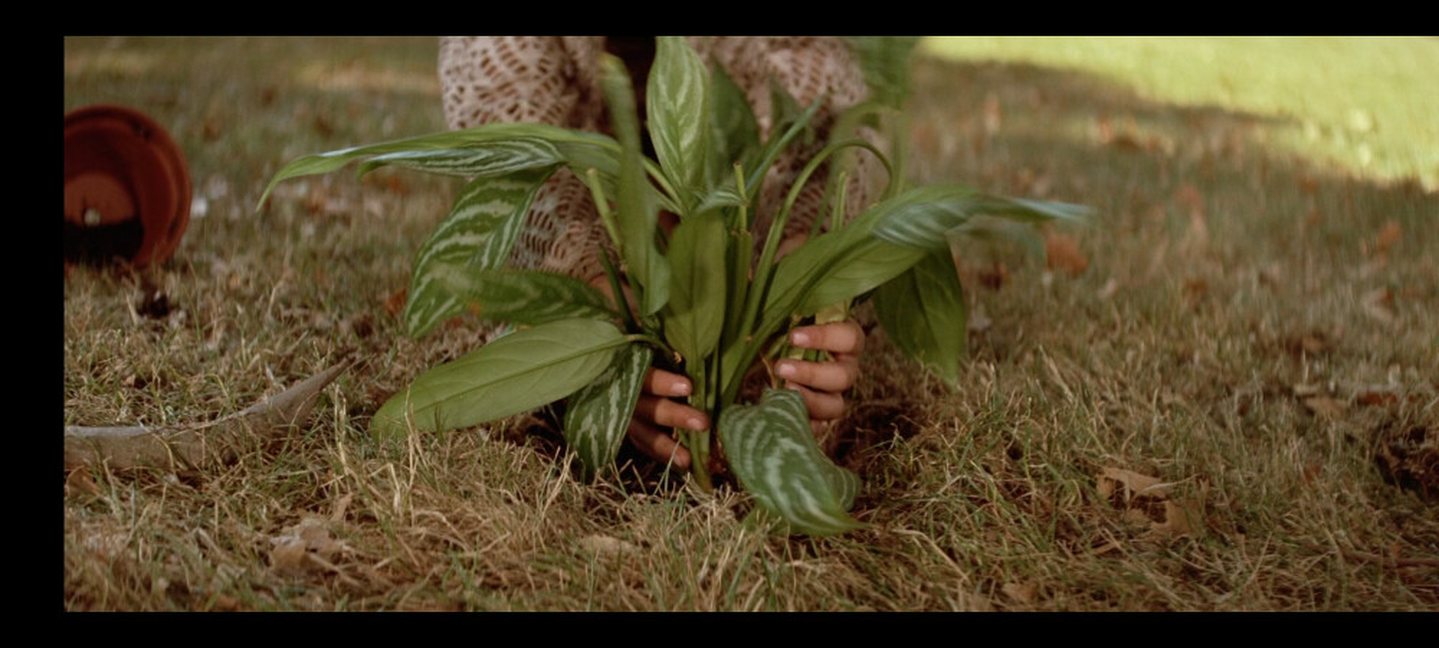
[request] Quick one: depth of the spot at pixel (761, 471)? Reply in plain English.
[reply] About 101.9 cm from the camera.
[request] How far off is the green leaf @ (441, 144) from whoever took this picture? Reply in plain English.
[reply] About 109.2 cm from the camera.
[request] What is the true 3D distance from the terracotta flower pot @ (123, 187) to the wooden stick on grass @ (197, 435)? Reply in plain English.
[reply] Roughly 49.1 cm.
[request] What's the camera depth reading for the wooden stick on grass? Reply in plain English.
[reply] That's 117.2 cm.
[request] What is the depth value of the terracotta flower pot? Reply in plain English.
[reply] It's roughly 155.7 cm from the lens.
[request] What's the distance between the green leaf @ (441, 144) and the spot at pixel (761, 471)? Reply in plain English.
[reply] Roughly 32.9 cm.
